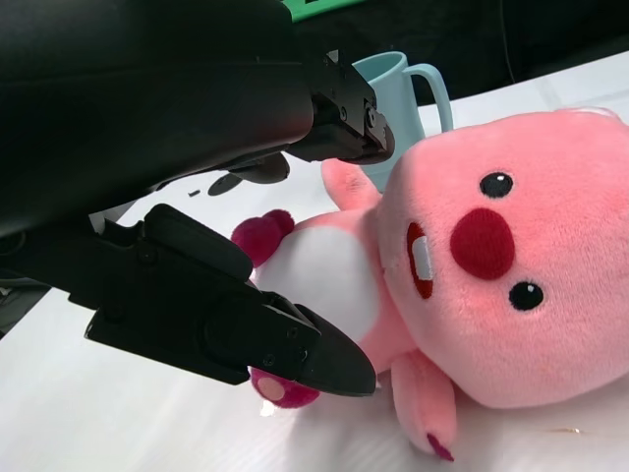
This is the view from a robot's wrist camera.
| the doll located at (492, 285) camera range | 12.9cm |
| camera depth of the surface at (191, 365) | 9.0cm |
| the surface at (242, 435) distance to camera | 21.4cm |
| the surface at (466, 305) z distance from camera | 13.2cm |
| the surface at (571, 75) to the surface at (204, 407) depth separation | 14.5cm |
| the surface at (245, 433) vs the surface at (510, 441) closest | the surface at (510, 441) |
